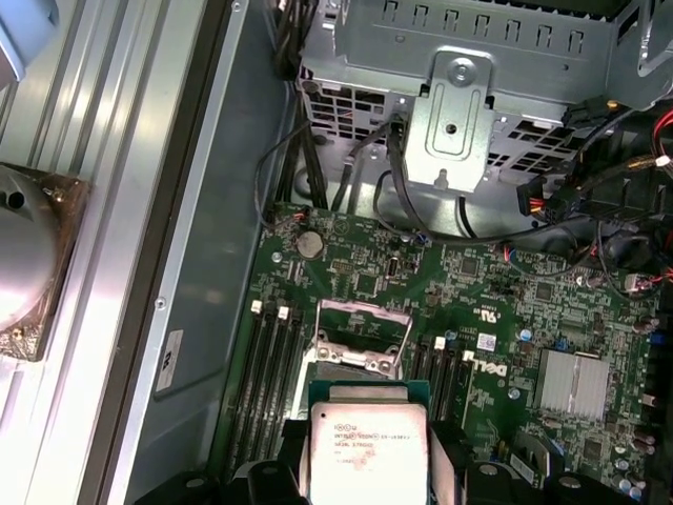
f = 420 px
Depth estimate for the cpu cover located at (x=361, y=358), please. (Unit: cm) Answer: Around 30.5 cm.
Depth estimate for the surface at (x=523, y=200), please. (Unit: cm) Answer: Around 28.4 cm.
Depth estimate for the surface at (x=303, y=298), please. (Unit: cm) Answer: Around 32.1 cm.
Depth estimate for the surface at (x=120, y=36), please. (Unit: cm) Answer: Around 37.5 cm.
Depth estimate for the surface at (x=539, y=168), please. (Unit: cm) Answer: Around 31.7 cm.
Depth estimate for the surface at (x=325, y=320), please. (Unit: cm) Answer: Around 31.8 cm.
